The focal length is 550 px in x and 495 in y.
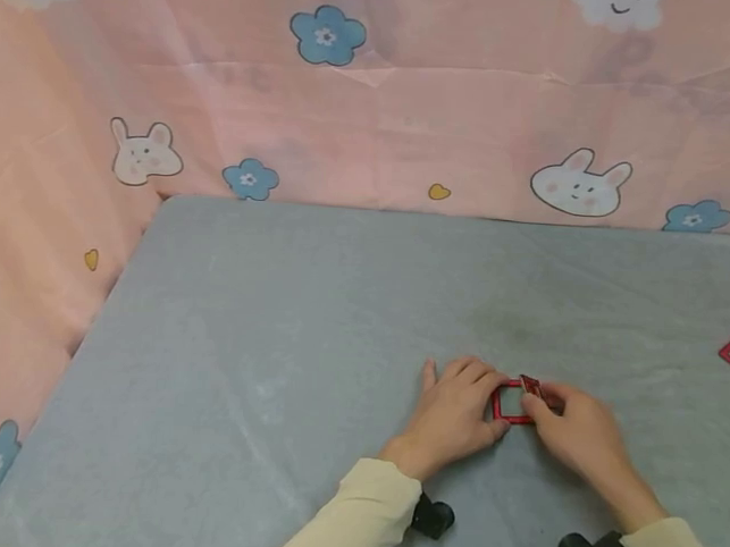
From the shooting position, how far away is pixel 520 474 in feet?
1.917

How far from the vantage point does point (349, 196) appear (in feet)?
2.609

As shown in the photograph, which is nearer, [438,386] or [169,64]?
[438,386]

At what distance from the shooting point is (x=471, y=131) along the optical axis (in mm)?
671

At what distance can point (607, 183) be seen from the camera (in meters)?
0.683

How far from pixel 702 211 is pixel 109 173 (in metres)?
0.789

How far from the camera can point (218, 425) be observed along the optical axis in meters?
0.650

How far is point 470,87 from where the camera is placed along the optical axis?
0.625 m

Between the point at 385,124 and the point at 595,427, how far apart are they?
18.03 inches

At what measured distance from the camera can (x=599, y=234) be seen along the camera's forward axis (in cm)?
73.8

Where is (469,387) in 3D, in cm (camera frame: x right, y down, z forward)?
(11.1, 13.1, 57.6)

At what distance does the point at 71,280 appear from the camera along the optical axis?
0.707 meters

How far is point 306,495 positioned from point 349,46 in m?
0.545

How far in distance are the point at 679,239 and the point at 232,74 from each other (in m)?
0.643

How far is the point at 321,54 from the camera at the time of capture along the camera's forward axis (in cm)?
62.9

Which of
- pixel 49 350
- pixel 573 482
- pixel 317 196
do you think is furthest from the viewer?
pixel 317 196

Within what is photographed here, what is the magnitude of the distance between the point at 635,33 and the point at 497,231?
0.327 metres

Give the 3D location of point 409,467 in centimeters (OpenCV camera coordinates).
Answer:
(4.1, 19.0, 50.3)

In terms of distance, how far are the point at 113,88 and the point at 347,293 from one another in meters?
0.418

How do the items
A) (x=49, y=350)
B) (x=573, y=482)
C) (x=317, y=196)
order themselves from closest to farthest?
(x=573, y=482) < (x=49, y=350) < (x=317, y=196)

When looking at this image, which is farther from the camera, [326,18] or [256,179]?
[256,179]

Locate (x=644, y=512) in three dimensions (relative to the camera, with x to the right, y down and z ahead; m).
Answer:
(0.221, 0.209, 0.430)
